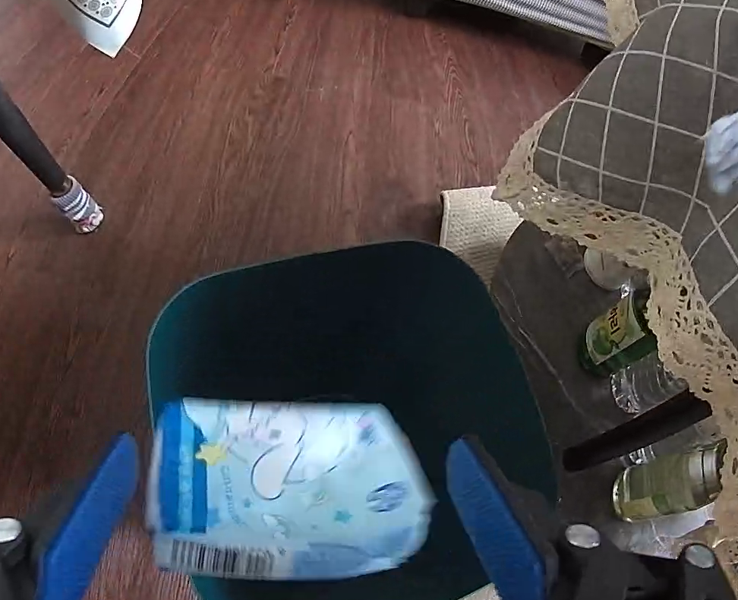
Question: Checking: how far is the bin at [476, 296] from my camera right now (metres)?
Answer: 0.313m

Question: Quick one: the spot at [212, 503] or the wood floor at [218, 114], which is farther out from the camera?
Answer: The wood floor at [218, 114]

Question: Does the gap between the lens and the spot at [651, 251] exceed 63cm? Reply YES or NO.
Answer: NO

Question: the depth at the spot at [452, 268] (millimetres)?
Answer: 318mm

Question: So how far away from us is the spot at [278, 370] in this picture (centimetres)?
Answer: 44.3cm

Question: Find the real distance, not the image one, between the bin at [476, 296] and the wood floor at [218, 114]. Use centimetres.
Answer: 61.1cm

